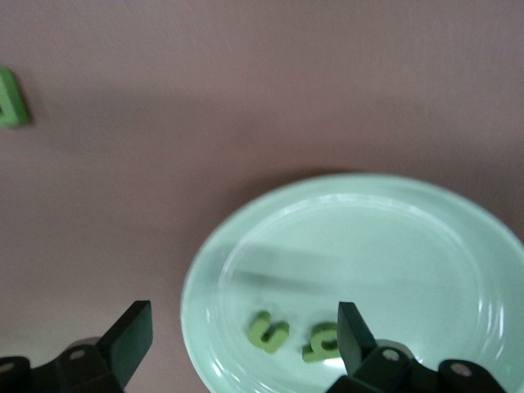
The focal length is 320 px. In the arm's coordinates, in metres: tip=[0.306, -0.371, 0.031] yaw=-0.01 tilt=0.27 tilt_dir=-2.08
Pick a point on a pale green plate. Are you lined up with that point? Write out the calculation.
Pale green plate: pixel (430, 268)
Going straight down, the gripper lands at: (255, 281)
Error right in the picture ≈ 0.101 m
Error up in the picture ≈ 0.015 m
Picture right, in the arm's axes = (cos(yaw), sin(yaw)) = (cos(-0.01), sin(-0.01)) = (1.000, -0.010)
Picture up, in the arm's axes = (-sin(yaw), cos(yaw)) = (0.010, 1.000)
Move = error right × picture right + error up × picture up = 0.101 × (1.000, -0.010) + 0.015 × (0.010, 1.000) = (0.101, 0.014) m
New position = tip + move = (0.306, -0.371) + (0.101, 0.014) = (0.407, -0.357) m
Length of the move = √(0.101² + 0.014²) = 0.102 m
Lined up (within 0.02 m)? 0.102 ≥ 0.02, so no
